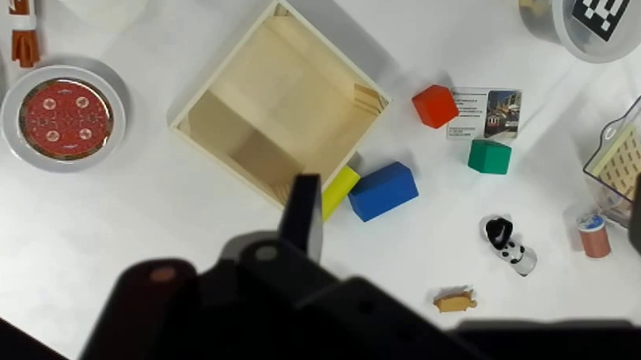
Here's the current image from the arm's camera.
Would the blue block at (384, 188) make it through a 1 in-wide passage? no
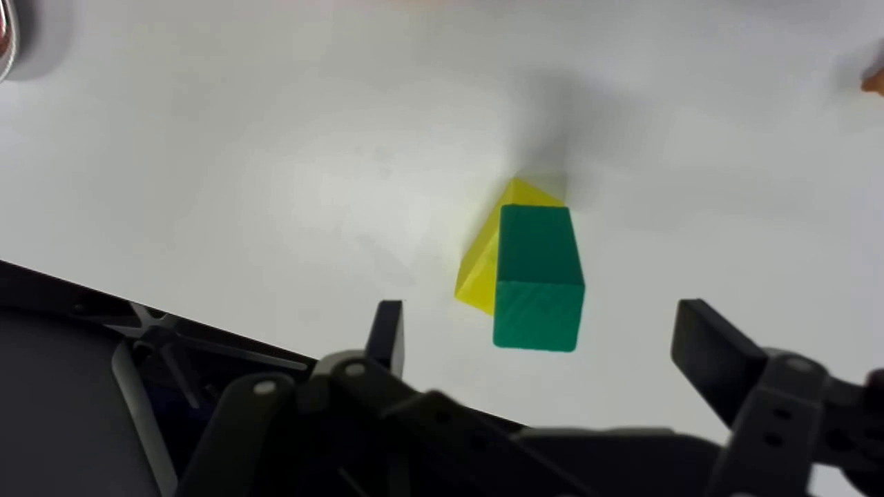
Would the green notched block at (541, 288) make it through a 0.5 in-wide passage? no
